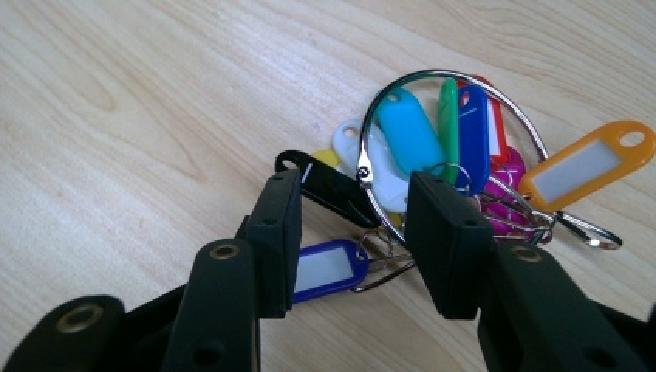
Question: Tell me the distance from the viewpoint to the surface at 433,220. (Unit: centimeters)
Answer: 8.3 cm

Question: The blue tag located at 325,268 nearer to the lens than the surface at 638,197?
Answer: yes

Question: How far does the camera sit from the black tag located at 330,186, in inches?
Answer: 5.2 in

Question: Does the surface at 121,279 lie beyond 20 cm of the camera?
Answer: no

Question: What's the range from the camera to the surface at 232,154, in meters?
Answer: 0.144 m

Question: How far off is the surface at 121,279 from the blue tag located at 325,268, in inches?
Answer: 3.2 in

